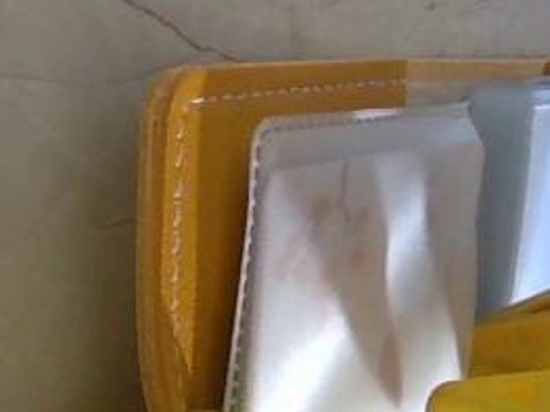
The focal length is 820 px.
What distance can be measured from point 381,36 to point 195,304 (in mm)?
54

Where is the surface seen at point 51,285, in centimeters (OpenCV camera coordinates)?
(-2.4, 0.8, 8.6)

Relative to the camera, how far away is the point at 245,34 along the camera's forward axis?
0.100 metres

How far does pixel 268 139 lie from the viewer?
9.2 centimetres

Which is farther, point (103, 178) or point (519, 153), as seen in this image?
point (519, 153)

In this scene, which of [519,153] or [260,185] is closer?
[260,185]

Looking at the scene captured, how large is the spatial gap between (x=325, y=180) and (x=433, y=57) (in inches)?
1.73

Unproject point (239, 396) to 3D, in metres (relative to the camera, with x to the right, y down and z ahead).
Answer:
(-0.004, 0.022, 0.098)

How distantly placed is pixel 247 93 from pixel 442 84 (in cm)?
5.2

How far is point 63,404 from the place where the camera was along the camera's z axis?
91mm

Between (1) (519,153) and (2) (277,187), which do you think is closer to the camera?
(2) (277,187)

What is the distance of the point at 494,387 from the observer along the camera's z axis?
0.369 feet

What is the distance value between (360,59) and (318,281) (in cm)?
3.3

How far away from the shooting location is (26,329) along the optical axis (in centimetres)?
8.4

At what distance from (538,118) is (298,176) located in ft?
0.192

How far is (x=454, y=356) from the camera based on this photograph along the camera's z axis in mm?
135

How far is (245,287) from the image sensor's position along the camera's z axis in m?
0.095

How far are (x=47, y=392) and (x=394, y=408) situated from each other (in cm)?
5.6

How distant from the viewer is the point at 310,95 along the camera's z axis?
10.2 cm

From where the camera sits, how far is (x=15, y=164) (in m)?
0.079

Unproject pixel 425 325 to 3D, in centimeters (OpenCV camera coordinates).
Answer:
(2.2, 1.7, 12.6)
